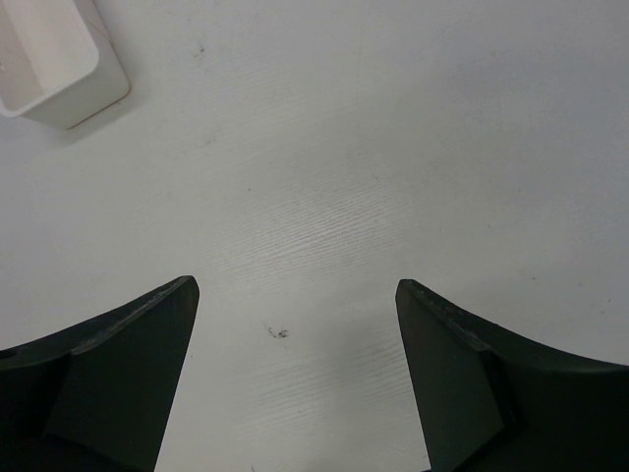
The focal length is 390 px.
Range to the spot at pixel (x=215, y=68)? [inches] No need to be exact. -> 14 in
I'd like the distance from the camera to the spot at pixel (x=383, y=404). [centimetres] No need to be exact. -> 31 cm
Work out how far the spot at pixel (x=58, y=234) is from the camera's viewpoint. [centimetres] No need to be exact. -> 36 cm
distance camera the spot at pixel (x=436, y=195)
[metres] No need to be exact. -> 0.32 m
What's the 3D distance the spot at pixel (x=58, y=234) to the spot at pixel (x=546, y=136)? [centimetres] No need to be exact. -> 45 cm
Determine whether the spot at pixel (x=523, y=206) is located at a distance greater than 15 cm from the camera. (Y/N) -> Y
